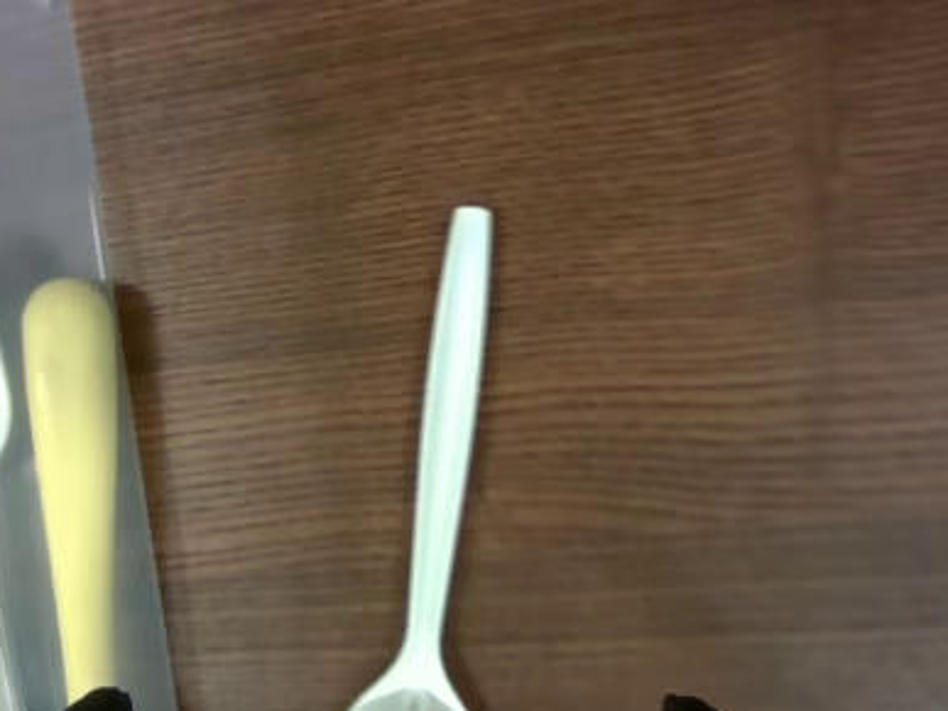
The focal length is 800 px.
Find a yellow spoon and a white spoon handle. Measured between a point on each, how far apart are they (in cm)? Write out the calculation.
Yellow spoon: at (67, 319), depth ~ 18.2 cm
White spoon handle: at (464, 273), depth ~ 17.7 cm
Difference across the image ~ 9.1 cm
Depth difference = 18.2 - 17.7 = 0.5 cm
Total distance = sqrt(difference across the image**2 + depth difference**2) = sqrt(9.1**2 + 0.5**2) = 9.1 cm
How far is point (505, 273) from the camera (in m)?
0.18
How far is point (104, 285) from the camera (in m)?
0.19
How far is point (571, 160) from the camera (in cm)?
17.2
